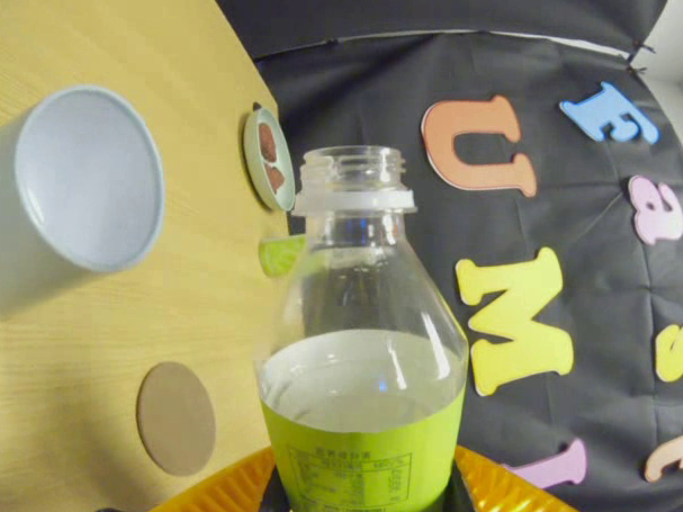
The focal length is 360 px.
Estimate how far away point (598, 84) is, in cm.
77.8
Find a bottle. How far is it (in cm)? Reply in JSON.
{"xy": [364, 357], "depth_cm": 8.8}
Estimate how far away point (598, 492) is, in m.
0.74
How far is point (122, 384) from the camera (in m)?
0.22
